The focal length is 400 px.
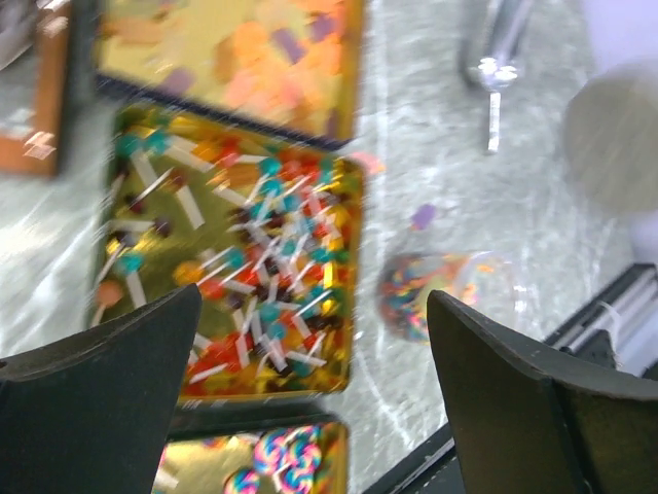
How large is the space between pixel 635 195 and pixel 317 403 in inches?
10.46

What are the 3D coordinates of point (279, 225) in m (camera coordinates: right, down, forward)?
(-0.037, -0.018, 0.305)

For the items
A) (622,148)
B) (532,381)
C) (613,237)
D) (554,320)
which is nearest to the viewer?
(532,381)

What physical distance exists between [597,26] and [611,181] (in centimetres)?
52.3

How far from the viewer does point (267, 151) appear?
302 mm

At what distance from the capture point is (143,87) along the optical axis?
8.88 inches

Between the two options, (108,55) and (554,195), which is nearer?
(108,55)

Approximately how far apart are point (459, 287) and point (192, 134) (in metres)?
0.23

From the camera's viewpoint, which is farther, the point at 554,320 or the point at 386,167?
the point at 554,320

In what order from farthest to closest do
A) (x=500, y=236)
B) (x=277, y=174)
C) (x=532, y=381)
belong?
(x=500, y=236) → (x=277, y=174) → (x=532, y=381)

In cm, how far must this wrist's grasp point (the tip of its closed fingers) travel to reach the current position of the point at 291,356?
17.1

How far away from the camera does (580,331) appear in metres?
0.54

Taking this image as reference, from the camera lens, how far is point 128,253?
257mm

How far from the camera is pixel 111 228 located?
250mm

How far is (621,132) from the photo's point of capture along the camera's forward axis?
0.727ft

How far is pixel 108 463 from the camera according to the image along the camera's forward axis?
90mm

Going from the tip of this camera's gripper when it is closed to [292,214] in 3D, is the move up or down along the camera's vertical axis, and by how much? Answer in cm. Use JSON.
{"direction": "up", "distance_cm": 4.5}

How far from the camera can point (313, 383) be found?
0.31 metres

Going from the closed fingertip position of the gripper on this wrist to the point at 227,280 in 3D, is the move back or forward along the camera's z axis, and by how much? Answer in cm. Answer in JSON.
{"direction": "forward", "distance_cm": 14.0}

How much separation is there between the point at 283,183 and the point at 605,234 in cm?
51.8

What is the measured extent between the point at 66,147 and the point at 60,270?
0.250 ft

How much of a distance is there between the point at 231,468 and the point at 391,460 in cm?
15.7

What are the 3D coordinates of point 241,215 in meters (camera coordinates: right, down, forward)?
(-0.063, -0.025, 0.294)

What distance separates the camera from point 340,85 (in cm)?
32.2

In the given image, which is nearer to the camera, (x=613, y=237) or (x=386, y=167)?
(x=386, y=167)

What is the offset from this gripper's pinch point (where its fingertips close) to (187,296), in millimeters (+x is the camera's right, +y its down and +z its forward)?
(-42, -1, -12)

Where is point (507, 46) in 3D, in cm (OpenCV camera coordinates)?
(21.4, -24.1, 47.5)
